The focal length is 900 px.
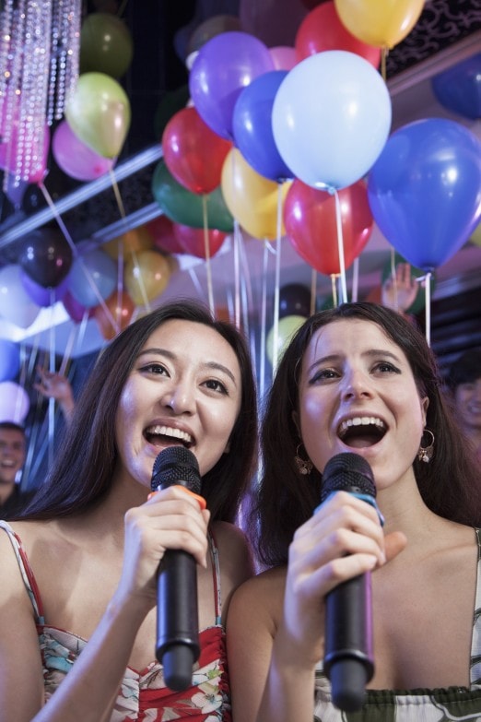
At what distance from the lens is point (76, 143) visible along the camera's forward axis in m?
4.53

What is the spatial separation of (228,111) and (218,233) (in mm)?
1302

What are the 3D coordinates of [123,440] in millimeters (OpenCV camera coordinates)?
(-200, 136, 1552)

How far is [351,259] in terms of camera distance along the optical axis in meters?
3.35

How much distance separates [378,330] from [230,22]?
110 inches

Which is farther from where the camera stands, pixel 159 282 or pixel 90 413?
pixel 159 282

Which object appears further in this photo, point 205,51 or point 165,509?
point 205,51

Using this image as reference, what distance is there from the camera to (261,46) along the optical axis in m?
3.53

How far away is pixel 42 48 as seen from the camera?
13.5 feet

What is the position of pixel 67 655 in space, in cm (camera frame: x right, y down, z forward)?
(-28, 47, 144)

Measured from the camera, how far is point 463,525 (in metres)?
1.63

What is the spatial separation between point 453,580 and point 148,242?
4.38 meters

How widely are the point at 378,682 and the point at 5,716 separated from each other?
22.3 inches

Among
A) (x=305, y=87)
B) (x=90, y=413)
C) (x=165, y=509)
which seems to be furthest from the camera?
(x=305, y=87)

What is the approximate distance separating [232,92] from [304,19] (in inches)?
21.0

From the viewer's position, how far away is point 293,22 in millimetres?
4062

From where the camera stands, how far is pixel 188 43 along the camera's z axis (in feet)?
13.6

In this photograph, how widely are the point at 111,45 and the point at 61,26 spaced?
30cm

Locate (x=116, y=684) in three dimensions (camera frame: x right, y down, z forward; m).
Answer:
(-0.17, 0.43, 1.21)

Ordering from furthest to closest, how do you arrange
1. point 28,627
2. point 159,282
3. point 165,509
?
1. point 159,282
2. point 28,627
3. point 165,509

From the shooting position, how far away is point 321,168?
2871 mm

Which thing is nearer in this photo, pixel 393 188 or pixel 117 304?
pixel 393 188

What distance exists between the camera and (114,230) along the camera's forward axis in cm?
588
